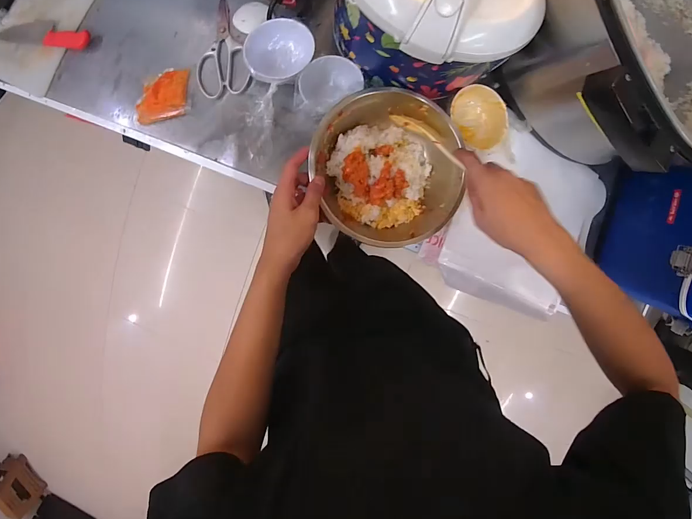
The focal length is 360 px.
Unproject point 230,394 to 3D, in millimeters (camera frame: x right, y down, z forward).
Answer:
(-126, 144, 354)

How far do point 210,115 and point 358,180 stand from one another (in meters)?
0.249

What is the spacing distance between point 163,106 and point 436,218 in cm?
44.8

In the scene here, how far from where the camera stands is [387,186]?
48.3cm

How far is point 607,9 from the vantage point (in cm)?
22.7

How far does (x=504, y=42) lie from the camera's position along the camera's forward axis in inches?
12.41

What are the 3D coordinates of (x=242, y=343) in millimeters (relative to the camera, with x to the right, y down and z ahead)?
(-112, 91, 373)

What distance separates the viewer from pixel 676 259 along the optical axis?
371 mm

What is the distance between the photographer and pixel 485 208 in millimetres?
360

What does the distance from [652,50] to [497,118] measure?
1.150ft

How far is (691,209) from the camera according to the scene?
17.66 inches

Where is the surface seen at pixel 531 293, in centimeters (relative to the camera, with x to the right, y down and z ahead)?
(31.1, 6.0, 55.0)

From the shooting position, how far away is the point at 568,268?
0.322 m

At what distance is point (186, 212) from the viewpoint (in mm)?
3832

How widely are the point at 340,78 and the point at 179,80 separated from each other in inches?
9.98

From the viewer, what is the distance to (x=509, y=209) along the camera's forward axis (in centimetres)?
34.7

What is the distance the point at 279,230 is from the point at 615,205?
62.0cm
